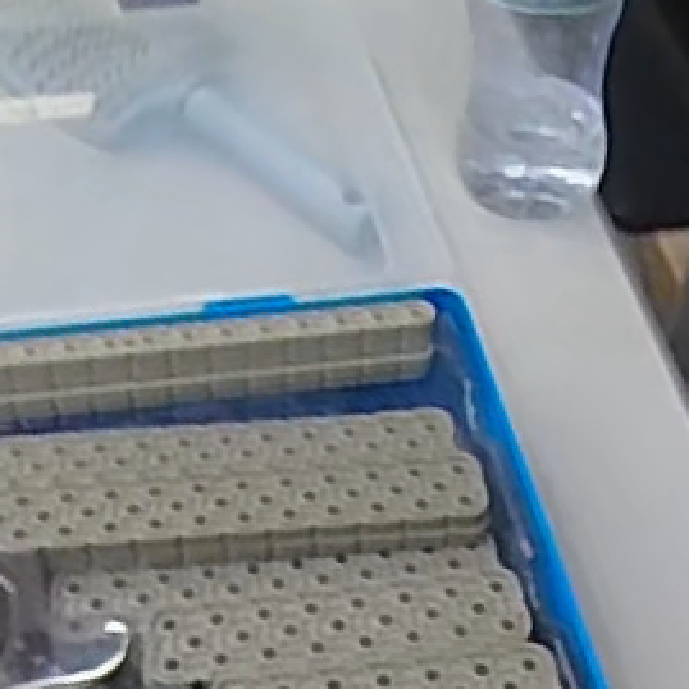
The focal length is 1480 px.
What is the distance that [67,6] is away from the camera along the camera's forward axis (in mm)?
706

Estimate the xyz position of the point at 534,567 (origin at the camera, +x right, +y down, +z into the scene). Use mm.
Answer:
(53, 62, 412)

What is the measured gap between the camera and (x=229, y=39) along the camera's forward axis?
2.280ft

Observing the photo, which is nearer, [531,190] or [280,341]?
[280,341]

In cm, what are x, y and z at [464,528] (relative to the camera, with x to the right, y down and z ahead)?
(3.4, 5.3, 42.6)

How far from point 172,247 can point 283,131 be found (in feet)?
0.232

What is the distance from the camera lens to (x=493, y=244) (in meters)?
0.609

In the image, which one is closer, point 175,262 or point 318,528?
point 318,528

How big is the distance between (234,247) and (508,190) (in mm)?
122

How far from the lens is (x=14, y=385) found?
47.9cm

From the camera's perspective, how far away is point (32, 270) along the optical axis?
67.7 centimetres

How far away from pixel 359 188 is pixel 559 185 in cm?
9.9

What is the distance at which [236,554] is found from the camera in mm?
422

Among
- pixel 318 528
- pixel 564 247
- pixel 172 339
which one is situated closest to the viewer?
pixel 318 528

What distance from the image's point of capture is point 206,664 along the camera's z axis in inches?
15.20

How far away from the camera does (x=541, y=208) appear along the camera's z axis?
0.633 meters

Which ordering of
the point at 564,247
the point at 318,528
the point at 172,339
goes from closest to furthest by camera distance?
the point at 318,528 → the point at 172,339 → the point at 564,247

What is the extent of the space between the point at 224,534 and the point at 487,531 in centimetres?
7.6

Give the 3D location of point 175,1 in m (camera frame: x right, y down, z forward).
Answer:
(-0.081, -0.164, 0.702)

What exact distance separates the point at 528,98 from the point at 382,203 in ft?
0.353

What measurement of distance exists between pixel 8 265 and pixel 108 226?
0.177 ft

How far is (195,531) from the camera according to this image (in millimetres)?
421
